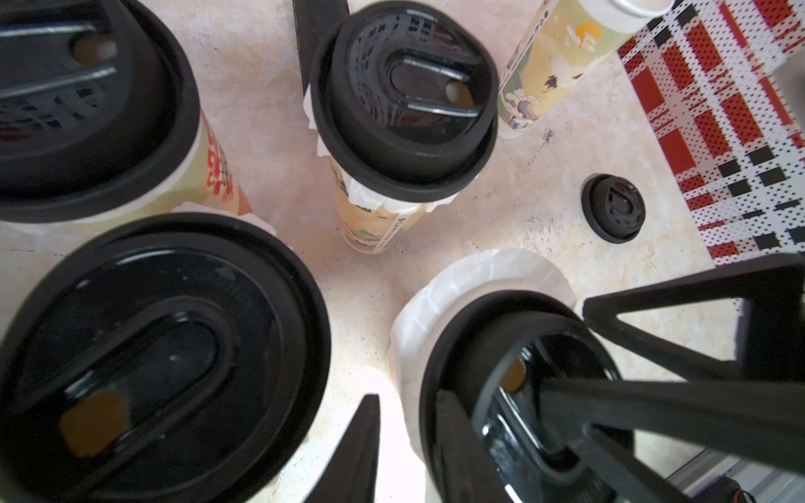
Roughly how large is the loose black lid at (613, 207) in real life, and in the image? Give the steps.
Physical size: about 9.0 cm
Endpoints: (600, 174), (626, 241)
Size in the image = sqrt((626 - 600)^2 + (241 - 174)^2) = 72 px
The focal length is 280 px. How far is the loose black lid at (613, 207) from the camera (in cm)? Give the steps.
Depth = focal length * physical size / size in the image = 280 * 9.0 / 72 = 35.0 cm
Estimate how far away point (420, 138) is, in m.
0.11
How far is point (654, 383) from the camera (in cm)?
8.2
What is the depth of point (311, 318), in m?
0.10
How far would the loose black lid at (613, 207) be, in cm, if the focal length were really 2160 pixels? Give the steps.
Depth = focal length * physical size / size in the image = 2160 * 9.0 / 72 = 270.0 cm
